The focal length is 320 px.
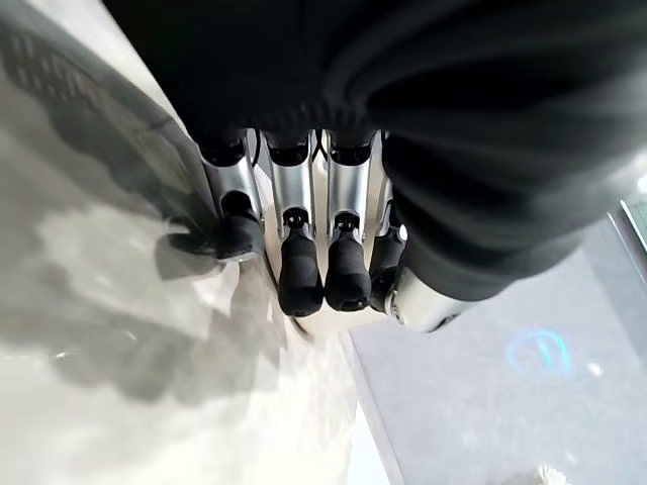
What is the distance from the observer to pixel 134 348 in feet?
0.203

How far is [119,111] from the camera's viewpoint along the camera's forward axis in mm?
79

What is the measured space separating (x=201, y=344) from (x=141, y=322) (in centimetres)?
2.1

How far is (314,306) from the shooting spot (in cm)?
12.0

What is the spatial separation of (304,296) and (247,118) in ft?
0.213

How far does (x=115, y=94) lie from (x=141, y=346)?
0.063 metres

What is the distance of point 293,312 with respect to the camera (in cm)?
12.0

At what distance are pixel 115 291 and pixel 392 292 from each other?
0.289 feet

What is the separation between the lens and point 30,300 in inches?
1.81

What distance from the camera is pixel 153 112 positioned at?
9.5 centimetres

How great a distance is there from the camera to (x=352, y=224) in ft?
0.447

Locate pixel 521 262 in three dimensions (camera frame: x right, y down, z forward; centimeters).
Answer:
(4.1, 0.0, 6.8)

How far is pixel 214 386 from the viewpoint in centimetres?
8.3

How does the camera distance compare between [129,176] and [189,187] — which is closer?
[129,176]

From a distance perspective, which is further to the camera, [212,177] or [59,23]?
[212,177]

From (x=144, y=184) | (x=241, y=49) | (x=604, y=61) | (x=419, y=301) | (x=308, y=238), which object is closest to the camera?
(x=604, y=61)

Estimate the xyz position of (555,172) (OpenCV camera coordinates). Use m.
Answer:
(0.034, -0.014, 0.049)

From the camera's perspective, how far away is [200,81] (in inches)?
2.64

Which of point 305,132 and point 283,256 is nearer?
point 305,132

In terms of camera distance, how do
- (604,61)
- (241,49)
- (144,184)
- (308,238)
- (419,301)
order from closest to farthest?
(604,61)
(241,49)
(144,184)
(419,301)
(308,238)

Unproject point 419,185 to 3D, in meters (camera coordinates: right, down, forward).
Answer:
(0.019, -0.016, 0.067)

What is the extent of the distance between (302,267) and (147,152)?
2.54 inches

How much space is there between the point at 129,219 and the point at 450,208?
6.9 centimetres
